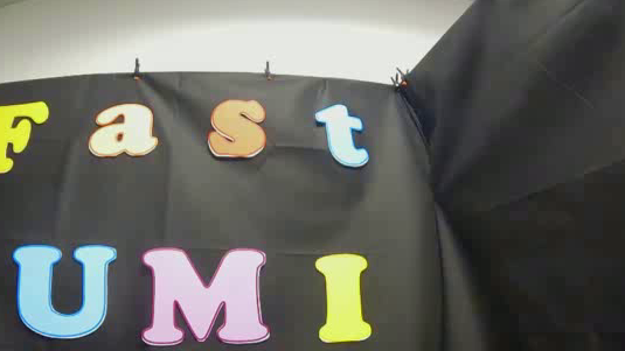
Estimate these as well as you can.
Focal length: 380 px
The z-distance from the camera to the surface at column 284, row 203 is 1211 millimeters.
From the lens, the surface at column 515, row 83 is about 901 millimeters away.
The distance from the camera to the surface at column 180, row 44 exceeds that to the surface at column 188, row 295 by 671 millimeters.
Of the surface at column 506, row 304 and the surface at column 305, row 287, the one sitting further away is the surface at column 305, row 287.
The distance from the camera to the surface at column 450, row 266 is 1155 millimeters.
